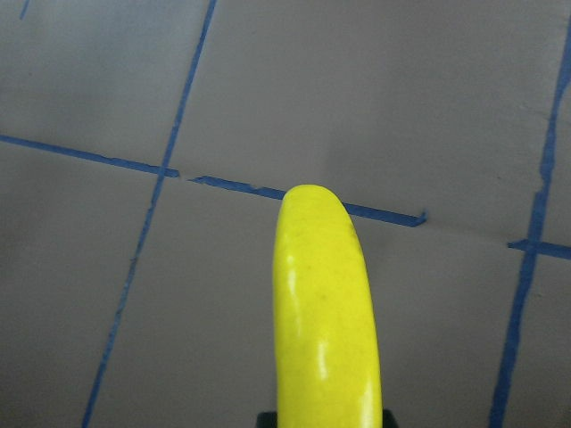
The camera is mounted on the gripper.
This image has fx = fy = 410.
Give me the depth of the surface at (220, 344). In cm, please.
Approximately 42.5 centimetres.
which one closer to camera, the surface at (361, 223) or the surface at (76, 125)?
The surface at (361, 223).
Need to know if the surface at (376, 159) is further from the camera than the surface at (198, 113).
No.
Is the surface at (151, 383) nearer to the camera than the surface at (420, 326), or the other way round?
The surface at (420, 326).
